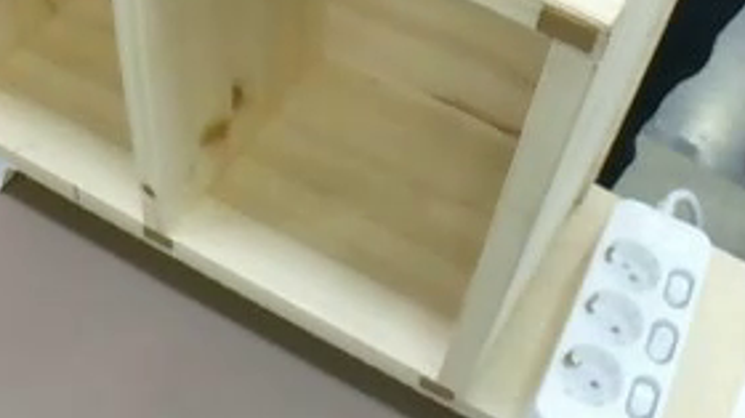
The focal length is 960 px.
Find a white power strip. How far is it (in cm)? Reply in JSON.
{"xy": [626, 328], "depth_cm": 54.7}
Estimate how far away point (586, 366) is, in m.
0.530
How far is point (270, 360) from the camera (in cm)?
60.3
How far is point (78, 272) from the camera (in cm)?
61.5
